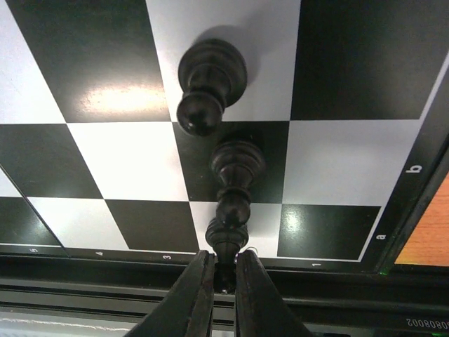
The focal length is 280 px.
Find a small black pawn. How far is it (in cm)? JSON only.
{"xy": [212, 75], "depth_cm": 5.4}
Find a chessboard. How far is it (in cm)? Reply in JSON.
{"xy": [344, 105], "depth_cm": 6.7}
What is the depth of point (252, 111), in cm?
7.1
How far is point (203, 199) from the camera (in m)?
0.094
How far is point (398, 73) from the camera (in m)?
0.061
